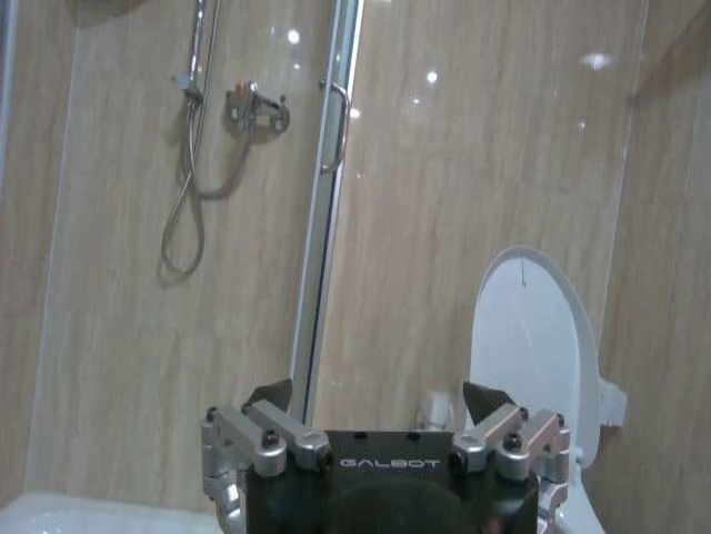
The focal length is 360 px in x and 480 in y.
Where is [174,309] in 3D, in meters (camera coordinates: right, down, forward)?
(-0.616, 0.099, 1.179)

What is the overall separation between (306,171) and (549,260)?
2.640ft

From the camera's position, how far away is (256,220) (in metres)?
1.219

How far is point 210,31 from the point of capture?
1192mm

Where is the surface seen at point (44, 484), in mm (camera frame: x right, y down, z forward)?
(-999, 506, 1128)

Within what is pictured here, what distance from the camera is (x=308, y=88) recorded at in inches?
49.05

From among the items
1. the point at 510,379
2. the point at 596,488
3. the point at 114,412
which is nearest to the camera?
the point at 510,379

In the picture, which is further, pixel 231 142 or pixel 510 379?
pixel 231 142

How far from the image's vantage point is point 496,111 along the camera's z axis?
133.9 cm

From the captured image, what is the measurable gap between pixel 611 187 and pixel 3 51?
5.550ft

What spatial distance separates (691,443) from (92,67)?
198.4 centimetres

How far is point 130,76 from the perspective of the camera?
115.8 centimetres

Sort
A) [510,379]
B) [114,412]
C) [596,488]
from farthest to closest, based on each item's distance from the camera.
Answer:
[596,488] → [114,412] → [510,379]

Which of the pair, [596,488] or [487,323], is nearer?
[487,323]

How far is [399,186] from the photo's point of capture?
4.251ft

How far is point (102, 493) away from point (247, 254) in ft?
2.404

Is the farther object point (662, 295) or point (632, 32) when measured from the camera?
point (632, 32)

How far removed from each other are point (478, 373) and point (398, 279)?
0.391 metres

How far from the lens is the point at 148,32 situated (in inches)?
45.84

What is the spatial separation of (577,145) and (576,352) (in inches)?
25.26

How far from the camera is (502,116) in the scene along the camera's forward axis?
1.342 meters

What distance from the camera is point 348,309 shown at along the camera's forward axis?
1268 millimetres

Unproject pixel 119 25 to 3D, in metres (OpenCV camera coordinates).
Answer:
(-0.781, -0.584, 1.151)
